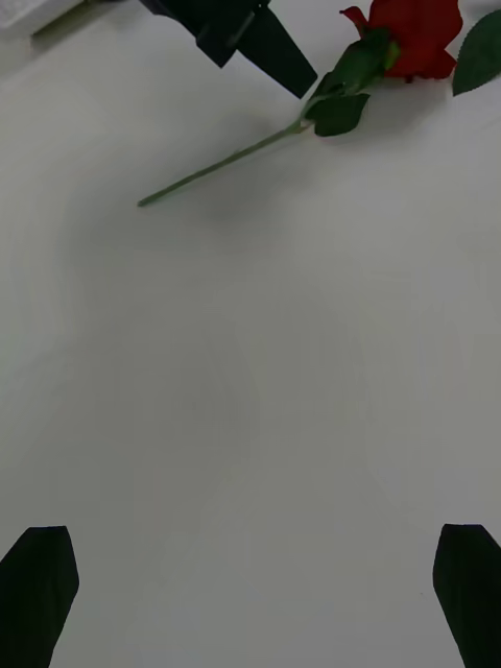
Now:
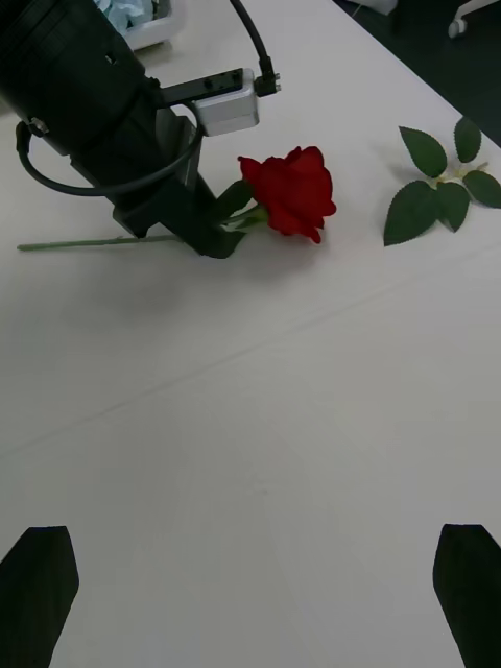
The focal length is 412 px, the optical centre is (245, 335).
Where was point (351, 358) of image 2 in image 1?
[414, 214]
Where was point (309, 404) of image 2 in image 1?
[371, 261]
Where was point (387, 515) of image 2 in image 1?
[450, 353]
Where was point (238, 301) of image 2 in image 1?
[299, 174]
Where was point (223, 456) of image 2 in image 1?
[290, 313]
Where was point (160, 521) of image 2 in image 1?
[237, 369]
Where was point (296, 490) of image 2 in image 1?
[360, 336]
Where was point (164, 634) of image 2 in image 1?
[245, 454]
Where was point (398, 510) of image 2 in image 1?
[461, 348]
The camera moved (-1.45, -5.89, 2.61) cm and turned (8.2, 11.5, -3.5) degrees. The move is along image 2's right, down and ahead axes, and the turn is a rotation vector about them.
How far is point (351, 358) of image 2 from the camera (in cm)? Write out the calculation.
Same point in image 1: (414, 214)
Lens distortion: small
With the camera's turn undone = (414, 214) rotated by (-8.2, -11.5, 3.5) degrees = (325, 288)
Parallax in y = 288 - 358 = -70 px
Pixels from centre = 288 - 335 = -47 px
Depth = (focal length · move down - pixels from centre · move ahead) / parallax = (412 · (-5.89) - (-47) · 2.61) / (-70) = (-2426.68 - (-122.67)) / (-70) = -2304.01 / (-70) = 32.9 cm
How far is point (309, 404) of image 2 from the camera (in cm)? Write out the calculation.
Same point in image 1: (371, 261)
Lens distortion: small
With the camera's turn undone = (371, 261) rotated by (-8.2, -11.5, 3.5) degrees = (286, 328)
Parallax in y = 328 - 404 = -76 px
Pixels from centre = 328 - 335 = -7 px
Depth = (focal length · move down - pixels from centre · move ahead) / parallax = (412 · (-5.89) - (-7) · 2.61) / (-76) = (-2426.68 - (-18.27)) / (-76) = -2408.41 / (-76) = 31.7 cm
